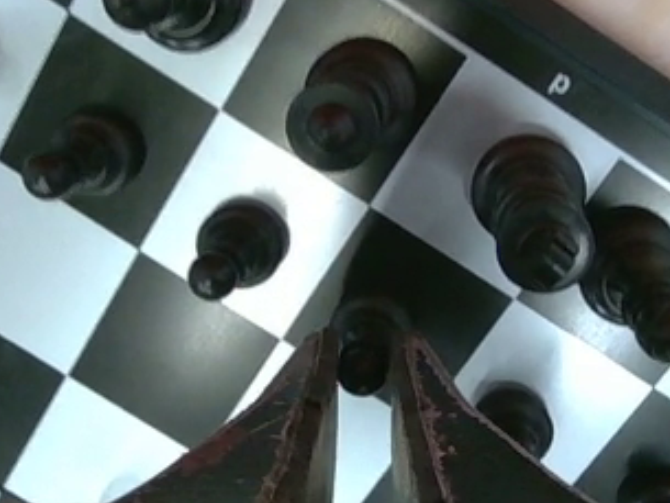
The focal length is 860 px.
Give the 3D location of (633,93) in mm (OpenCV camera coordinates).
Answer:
(51, -27, 142)

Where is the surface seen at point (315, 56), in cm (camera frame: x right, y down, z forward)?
(-0.3, -3.4, 14.8)

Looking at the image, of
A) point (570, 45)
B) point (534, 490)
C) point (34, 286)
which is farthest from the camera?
point (34, 286)

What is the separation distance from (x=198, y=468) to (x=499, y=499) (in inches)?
1.21

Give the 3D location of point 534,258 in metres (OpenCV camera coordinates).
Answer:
(0.026, 0.001, 0.110)

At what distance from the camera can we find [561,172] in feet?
0.450

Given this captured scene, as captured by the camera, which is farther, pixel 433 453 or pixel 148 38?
pixel 148 38

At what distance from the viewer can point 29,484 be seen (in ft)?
0.602

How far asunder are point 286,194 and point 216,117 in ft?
0.061

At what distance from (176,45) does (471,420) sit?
81 mm

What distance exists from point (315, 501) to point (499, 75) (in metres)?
0.081

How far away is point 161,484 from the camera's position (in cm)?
8.5

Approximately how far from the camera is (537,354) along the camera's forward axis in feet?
0.522

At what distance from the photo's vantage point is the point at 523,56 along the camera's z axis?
0.471 feet

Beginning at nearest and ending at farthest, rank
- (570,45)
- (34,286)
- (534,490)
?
(534,490) → (570,45) → (34,286)

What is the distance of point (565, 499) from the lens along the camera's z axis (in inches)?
3.11

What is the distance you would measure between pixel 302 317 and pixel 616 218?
0.060 m

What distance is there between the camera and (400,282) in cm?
15.9

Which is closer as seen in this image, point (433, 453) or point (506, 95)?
point (433, 453)

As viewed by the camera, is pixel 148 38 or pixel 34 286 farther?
pixel 34 286

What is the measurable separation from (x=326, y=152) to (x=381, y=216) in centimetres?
4.1

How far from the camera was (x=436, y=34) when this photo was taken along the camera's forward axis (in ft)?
0.474

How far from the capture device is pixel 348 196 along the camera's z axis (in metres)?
0.155
